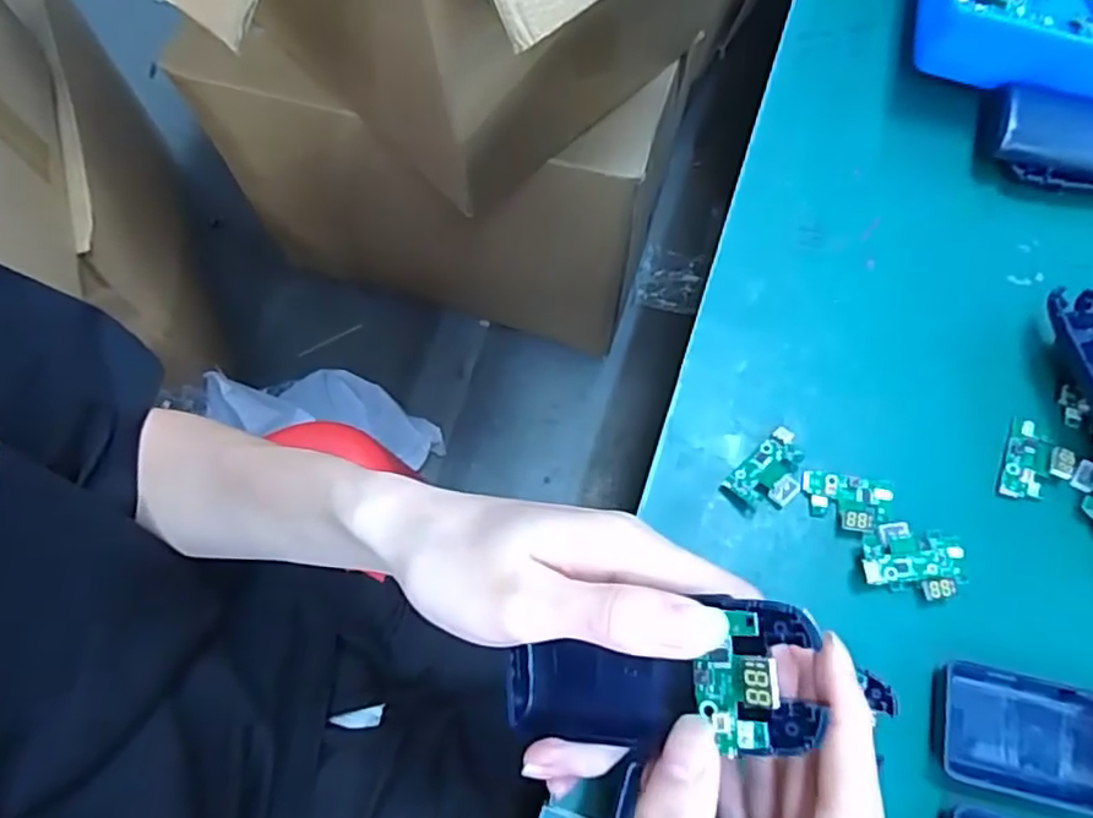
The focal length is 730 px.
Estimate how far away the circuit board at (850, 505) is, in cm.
32.9
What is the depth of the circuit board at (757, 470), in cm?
33.7
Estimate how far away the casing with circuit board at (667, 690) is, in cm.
22.5
